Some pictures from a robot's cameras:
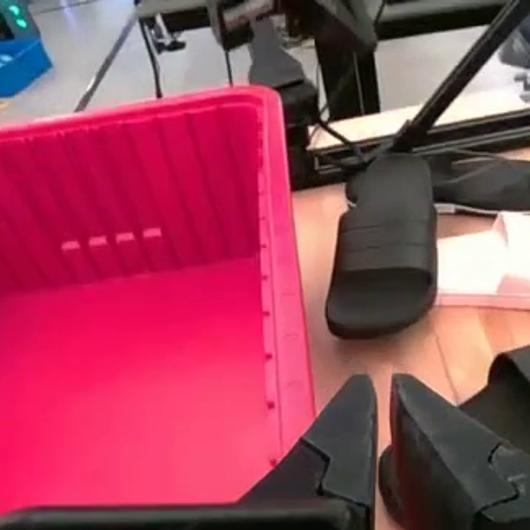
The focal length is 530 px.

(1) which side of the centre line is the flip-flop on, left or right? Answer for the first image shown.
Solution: Right
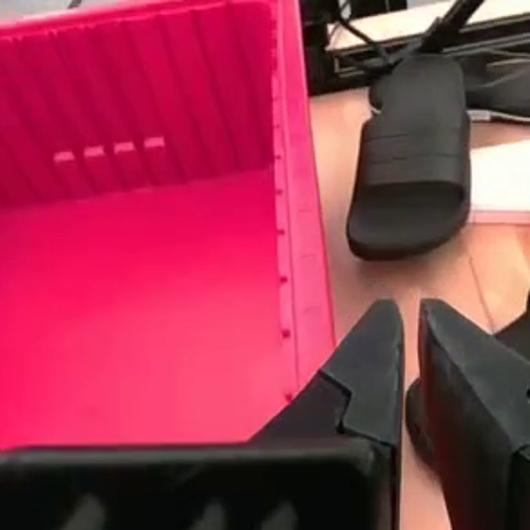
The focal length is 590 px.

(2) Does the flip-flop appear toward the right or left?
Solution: Right
